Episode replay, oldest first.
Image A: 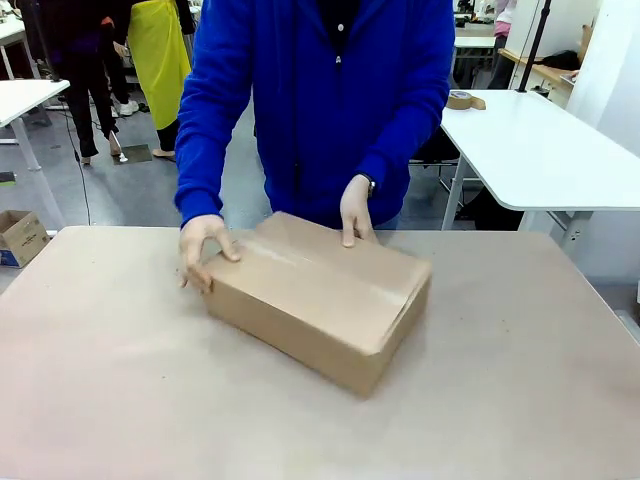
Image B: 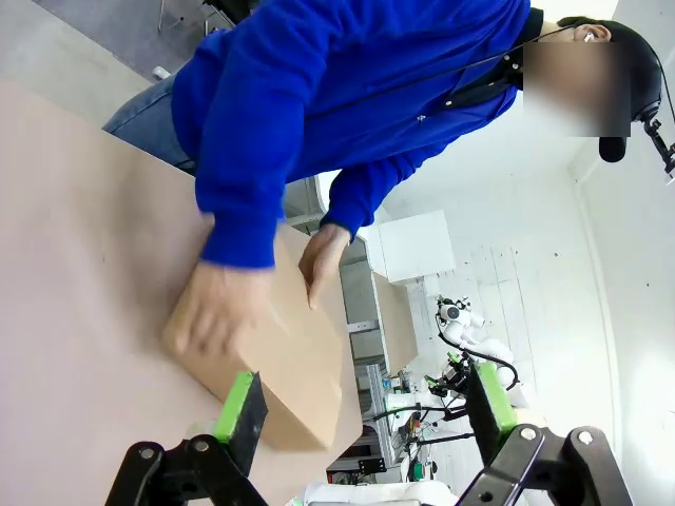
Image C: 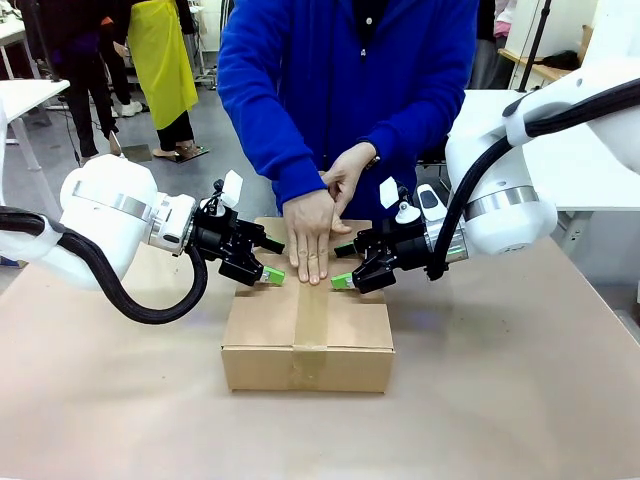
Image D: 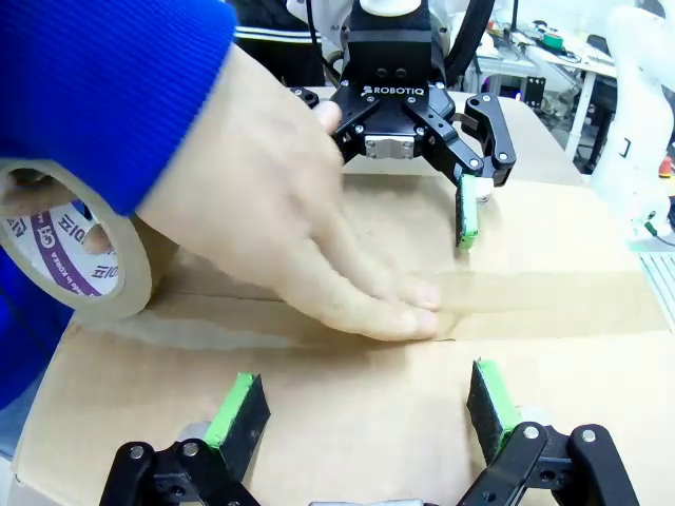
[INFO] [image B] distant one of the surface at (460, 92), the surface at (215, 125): the surface at (460, 92)
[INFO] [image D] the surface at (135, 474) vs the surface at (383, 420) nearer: the surface at (135, 474)
